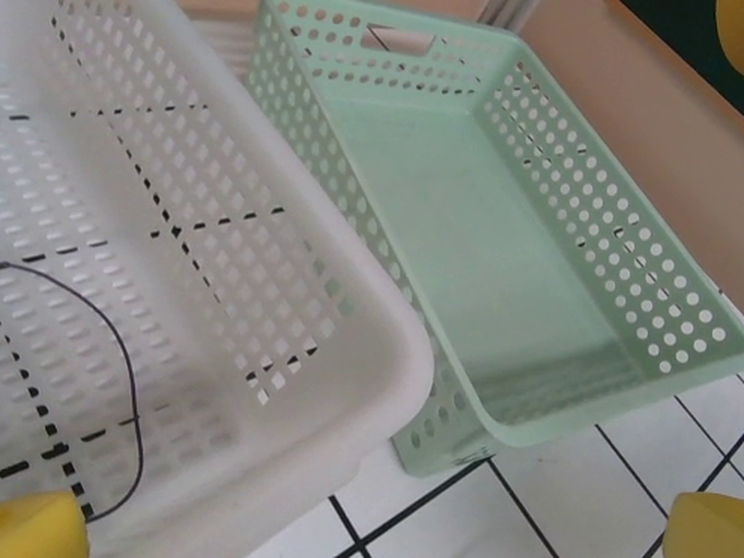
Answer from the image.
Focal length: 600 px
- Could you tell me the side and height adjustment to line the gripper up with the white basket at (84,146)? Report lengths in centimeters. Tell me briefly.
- 16.2cm left and 0.4cm up, roughly.
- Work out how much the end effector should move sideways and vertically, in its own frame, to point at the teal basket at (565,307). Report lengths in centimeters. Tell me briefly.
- It's 15.0cm right and 13.4cm down.
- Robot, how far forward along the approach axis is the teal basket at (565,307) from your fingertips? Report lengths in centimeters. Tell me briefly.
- Approx. 34.2cm.
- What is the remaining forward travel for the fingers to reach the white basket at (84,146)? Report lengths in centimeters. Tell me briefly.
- Approx. 26.9cm.
